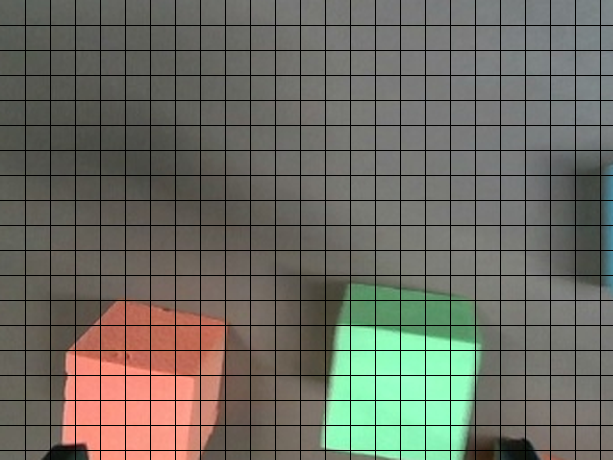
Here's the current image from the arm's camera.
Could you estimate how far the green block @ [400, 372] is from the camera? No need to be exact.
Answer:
Approx. 0.28 metres
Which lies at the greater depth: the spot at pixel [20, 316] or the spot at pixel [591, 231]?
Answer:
The spot at pixel [20, 316]
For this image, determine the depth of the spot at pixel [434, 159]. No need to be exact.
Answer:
Approx. 0.32 metres
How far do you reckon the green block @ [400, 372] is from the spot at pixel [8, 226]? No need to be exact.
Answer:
Approx. 0.22 metres
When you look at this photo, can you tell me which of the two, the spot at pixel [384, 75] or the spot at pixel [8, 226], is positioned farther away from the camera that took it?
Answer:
The spot at pixel [8, 226]
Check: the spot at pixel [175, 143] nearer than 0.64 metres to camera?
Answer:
Yes
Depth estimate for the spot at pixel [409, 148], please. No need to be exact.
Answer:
Approx. 0.32 metres
